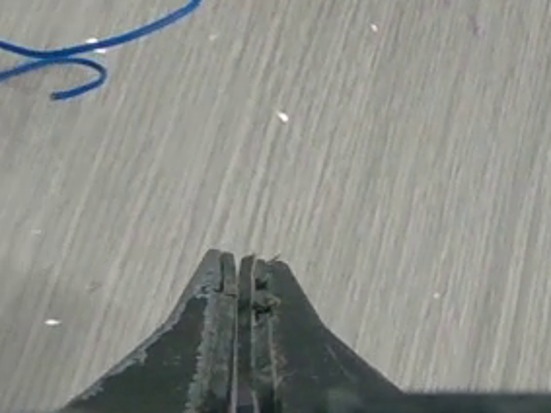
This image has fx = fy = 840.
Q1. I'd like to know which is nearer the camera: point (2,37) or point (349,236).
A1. point (2,37)

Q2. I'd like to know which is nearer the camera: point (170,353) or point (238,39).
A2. point (170,353)

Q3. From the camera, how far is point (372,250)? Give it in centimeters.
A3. 27.5

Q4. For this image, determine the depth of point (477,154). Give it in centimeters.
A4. 29.8

